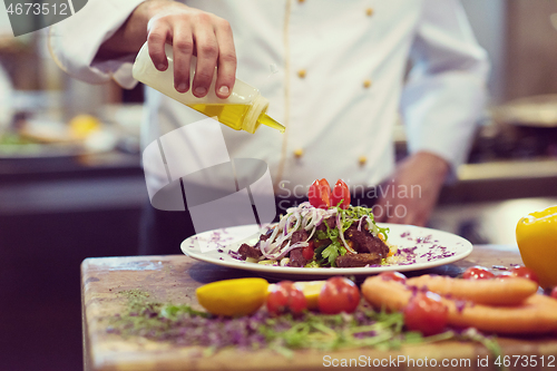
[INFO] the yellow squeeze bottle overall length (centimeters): 18
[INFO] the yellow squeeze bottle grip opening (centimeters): 5
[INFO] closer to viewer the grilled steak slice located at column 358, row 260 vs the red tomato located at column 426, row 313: red tomato
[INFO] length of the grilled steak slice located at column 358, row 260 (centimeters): 5
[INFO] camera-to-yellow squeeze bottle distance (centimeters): 91
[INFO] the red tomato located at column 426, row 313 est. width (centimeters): 4
